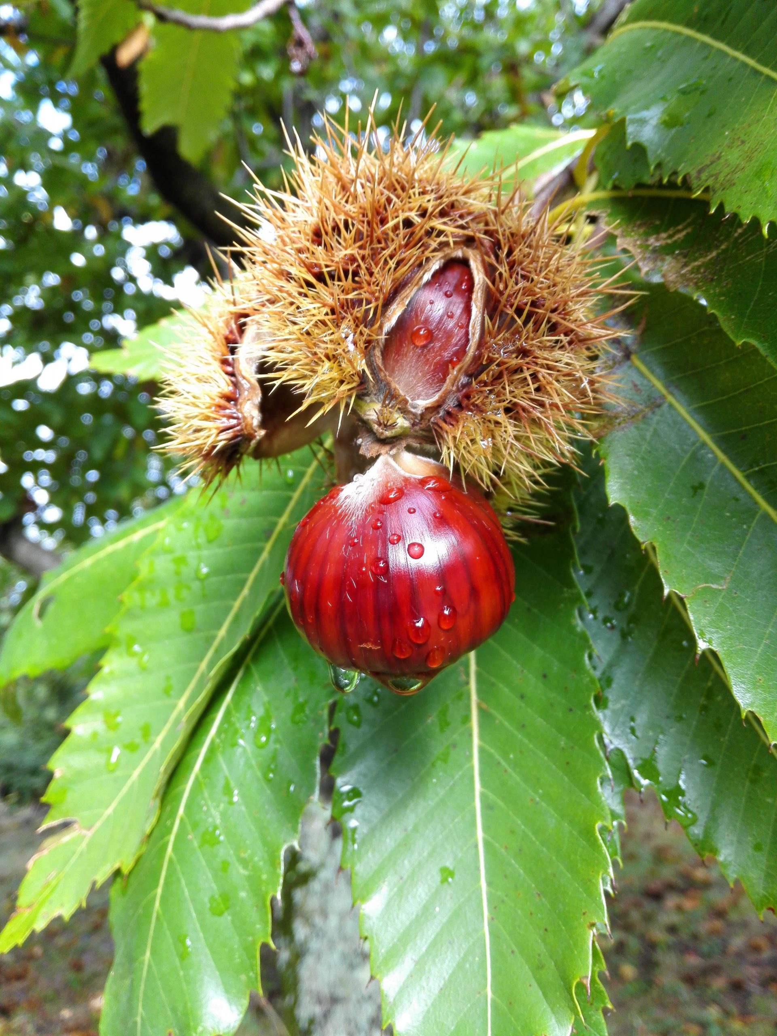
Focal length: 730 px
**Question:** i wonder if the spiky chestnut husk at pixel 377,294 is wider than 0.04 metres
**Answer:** yes

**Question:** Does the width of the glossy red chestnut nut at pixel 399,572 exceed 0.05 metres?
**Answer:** no

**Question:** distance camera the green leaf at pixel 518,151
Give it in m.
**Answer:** Depth: 0.158 metres.

